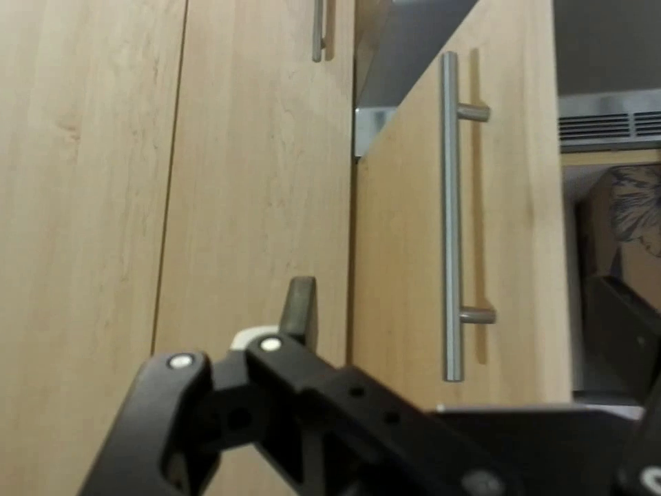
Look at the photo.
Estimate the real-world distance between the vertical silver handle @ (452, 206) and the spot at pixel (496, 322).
about 7.2 cm
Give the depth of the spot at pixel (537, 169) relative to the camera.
about 25.9 cm
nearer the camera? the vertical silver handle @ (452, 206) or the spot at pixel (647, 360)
the spot at pixel (647, 360)
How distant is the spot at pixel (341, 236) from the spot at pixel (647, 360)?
about 51.7 cm
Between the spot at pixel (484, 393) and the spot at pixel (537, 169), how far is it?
about 12.5 cm
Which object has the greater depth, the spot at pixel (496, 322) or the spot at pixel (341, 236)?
the spot at pixel (341, 236)
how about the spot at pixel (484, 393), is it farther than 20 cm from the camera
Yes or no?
yes
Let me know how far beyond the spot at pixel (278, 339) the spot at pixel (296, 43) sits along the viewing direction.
about 58.6 cm
